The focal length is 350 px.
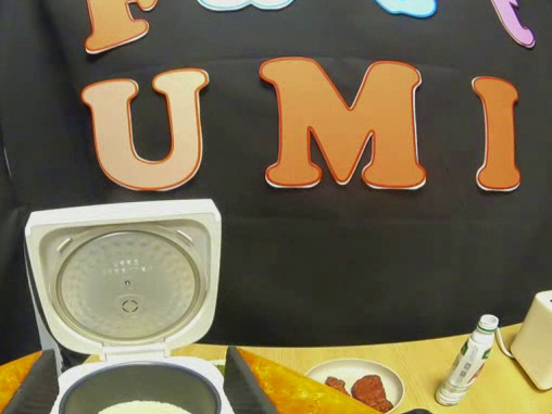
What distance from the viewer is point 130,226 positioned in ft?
1.265

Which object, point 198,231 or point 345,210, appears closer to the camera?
point 198,231

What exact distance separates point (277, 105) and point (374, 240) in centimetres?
37.3

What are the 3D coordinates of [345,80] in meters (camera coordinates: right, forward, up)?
(0.167, 0.695, 0.292)

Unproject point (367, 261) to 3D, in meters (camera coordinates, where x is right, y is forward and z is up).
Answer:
(0.205, 0.731, -0.126)

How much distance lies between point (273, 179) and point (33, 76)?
73.4 centimetres

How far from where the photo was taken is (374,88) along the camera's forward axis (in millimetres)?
683

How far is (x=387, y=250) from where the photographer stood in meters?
0.724

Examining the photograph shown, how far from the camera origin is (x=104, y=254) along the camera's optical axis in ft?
1.270

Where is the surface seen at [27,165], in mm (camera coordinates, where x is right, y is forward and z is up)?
(-678, 780, 141)

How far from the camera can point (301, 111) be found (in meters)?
0.713

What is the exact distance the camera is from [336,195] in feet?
2.382

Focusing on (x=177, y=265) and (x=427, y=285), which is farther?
(x=427, y=285)

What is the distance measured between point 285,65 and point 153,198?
46.2 cm

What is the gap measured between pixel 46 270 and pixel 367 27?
0.808 m

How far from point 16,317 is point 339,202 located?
948 mm

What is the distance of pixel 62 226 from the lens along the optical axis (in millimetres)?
339

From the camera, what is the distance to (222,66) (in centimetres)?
71.7

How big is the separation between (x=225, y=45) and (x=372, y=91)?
13.37 inches

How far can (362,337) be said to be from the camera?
0.758m

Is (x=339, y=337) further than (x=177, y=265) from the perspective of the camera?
Yes
